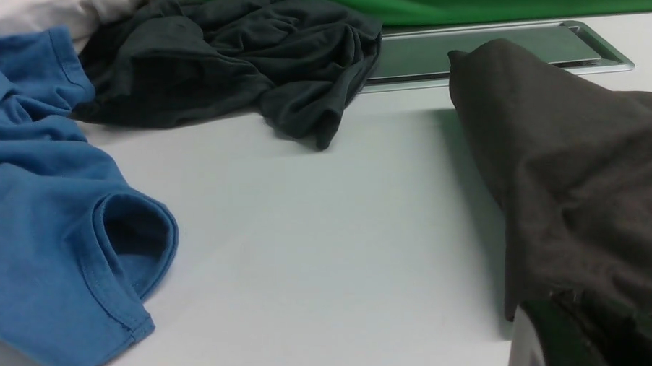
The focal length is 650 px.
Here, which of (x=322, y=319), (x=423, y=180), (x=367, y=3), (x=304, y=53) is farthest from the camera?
(x=367, y=3)

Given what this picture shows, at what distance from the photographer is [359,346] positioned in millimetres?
314

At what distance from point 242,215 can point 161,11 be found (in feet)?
0.689

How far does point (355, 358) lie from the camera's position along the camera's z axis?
0.308 meters

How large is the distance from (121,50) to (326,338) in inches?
10.89

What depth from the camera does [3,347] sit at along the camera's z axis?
32.3 cm

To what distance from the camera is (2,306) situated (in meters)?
0.299

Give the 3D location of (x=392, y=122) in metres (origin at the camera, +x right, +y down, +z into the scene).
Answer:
(0.050, -0.046, 0.496)

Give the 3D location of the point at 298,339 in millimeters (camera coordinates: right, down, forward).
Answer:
(-13, 77, 319)

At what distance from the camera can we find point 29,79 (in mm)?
477

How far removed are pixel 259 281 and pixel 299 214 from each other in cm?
6.3

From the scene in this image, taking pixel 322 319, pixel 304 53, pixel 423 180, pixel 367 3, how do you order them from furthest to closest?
pixel 367 3
pixel 304 53
pixel 423 180
pixel 322 319

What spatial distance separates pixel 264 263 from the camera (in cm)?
36.7

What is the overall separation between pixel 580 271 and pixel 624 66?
1.029 ft

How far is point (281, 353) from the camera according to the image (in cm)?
31.3

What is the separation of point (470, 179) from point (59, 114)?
280mm

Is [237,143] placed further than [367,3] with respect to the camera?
No

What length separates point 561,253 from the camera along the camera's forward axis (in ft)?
1.056

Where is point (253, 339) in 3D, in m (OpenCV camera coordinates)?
(-0.036, 0.077, 0.320)

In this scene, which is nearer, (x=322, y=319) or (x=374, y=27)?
(x=322, y=319)

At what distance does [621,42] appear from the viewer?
1.996ft

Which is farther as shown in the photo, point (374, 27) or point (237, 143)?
point (374, 27)

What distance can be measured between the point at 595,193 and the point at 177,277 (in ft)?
0.767
